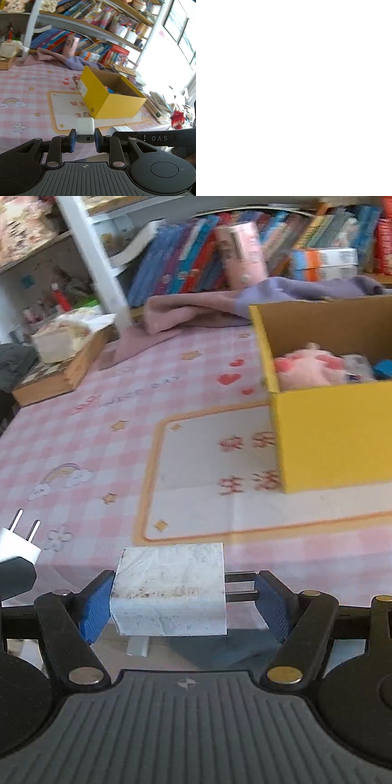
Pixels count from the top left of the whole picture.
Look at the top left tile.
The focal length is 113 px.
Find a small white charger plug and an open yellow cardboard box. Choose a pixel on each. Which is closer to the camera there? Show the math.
Small white charger plug: pixel (85, 129), depth ≈ 12.5 cm
Open yellow cardboard box: pixel (116, 105), depth ≈ 39.5 cm
Compare the depths: 12.5 < 39.5
Closer: small white charger plug
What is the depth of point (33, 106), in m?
0.346
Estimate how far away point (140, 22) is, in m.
0.741
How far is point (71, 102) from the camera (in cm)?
43.5
